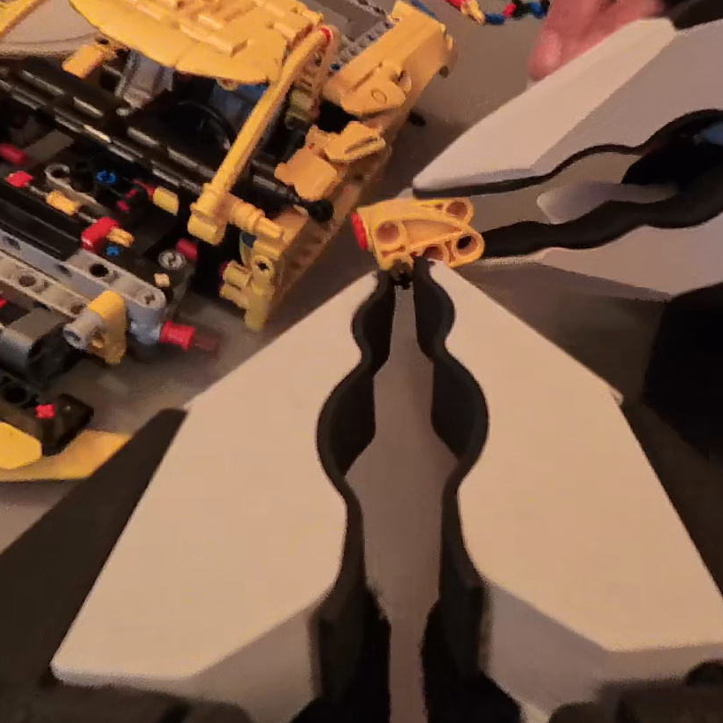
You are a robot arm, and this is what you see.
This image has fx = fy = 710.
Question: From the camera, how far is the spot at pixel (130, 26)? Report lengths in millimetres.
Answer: 202 mm

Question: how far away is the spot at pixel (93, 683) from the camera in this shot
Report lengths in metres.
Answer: 0.066 m

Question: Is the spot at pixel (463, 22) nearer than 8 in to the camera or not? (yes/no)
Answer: no

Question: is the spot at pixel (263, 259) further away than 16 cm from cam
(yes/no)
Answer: yes

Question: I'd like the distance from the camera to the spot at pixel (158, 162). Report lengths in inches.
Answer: 8.1 in

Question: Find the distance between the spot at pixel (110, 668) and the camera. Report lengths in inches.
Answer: 2.6 in

